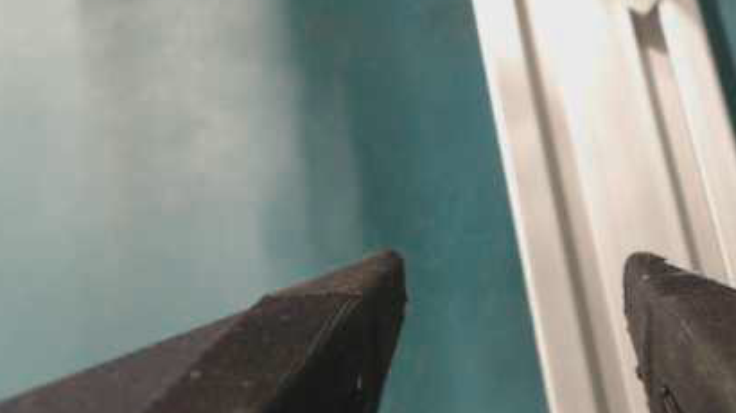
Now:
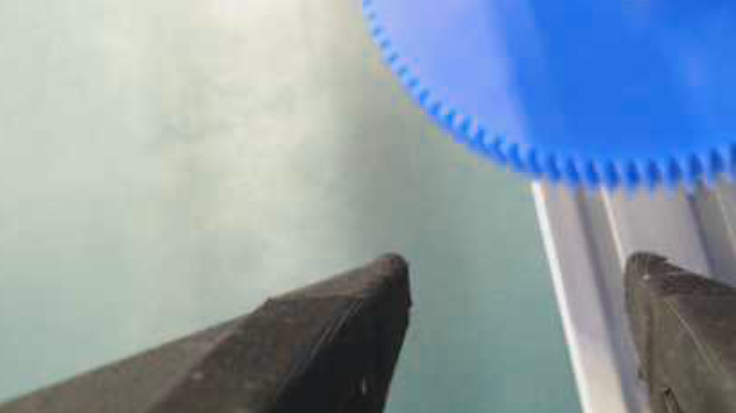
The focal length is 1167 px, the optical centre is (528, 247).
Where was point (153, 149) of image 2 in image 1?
[82, 11]
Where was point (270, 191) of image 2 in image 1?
[208, 62]
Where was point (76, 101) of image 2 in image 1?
out of view
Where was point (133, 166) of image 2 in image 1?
[61, 27]
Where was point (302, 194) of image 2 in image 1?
[242, 67]
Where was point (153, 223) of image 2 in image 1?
[82, 91]
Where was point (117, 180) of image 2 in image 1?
[43, 42]
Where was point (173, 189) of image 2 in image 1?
[104, 55]
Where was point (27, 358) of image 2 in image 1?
out of view
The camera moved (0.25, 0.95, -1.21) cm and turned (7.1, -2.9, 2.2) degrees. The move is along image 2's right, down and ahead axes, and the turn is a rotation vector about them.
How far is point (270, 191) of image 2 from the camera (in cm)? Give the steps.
Same point in image 1: (208, 62)
Lens distortion: small
Corrected for the turn = (208, 62) rotated by (-7.1, 2.9, -2.2) degrees = (270, 220)
Disparity in y = 220 − 191 = 29 px
Pixels from centre = 220 − 247 = -27 px
Depth = (focal length × move down − pixels from centre × move ahead) ÷ disparity = (1167 × 0.95 − (-27) × (-1.21)) ÷ 29 = (1108.65 − 32.67) ÷ 29 = 1075.98 ÷ 29 = 37.1 cm
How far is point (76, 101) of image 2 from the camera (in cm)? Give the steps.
Same point in image 1: out of view, so can't triangulate
Depth ≈ 40.6 cm
